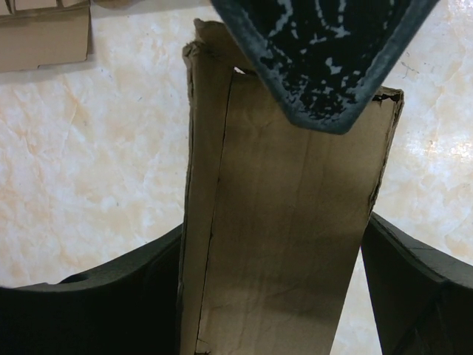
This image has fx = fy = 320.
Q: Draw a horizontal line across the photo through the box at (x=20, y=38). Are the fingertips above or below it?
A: Below.
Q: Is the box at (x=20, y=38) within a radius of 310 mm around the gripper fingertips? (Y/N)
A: N.
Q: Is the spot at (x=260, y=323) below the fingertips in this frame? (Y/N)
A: Y.
